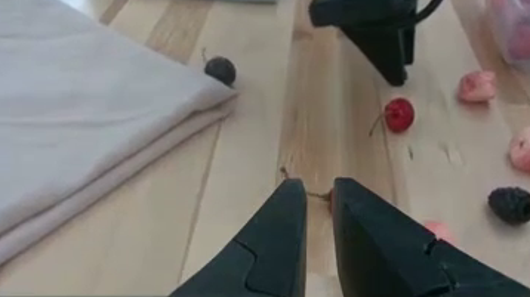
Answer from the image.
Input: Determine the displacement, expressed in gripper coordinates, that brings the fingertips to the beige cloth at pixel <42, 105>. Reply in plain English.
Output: The hand-frame displacement from the fingertips to the beige cloth at pixel <42, 105> is 0.180 metres to the left, 0.062 metres down and 0.233 metres forward.
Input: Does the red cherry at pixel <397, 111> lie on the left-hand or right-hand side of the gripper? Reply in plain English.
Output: The lateral correction needed for the red cherry at pixel <397, 111> is to the right.
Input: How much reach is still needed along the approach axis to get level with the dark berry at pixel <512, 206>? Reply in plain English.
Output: Projected onto the approach axis, the distance from the fingertips to the dark berry at pixel <512, 206> comes to 0.151 metres.
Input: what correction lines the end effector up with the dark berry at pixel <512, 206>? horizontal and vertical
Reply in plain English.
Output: In the wrist camera view, aligning the jaws with the dark berry at pixel <512, 206> takes a move of 0.131 metres to the right and 0.096 metres down.
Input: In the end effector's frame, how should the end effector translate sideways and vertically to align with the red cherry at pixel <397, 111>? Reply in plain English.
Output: The in-plane displacement from the gripper axis to the red cherry at pixel <397, 111> amounts to 0.080 metres to the right and 0.066 metres down.
